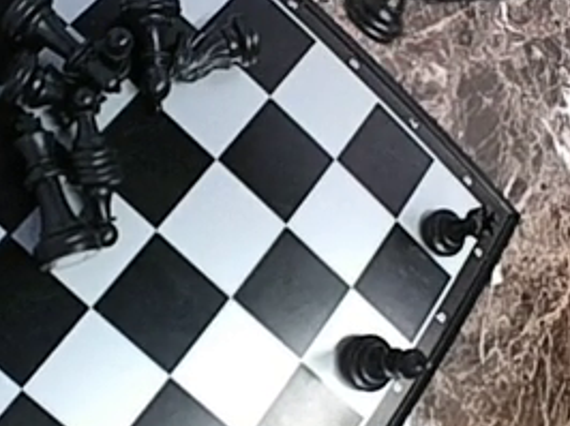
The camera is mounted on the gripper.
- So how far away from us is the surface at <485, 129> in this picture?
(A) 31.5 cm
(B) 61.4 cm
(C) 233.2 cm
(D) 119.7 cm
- A
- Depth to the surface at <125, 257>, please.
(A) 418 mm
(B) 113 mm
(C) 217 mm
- C
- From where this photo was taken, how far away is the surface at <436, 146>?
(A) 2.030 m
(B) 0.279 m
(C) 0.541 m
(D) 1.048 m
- B
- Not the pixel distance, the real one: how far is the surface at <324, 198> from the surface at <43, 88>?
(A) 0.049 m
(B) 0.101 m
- B
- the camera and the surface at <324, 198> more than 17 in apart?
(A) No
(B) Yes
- A
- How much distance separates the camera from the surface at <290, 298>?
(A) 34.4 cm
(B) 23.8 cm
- B
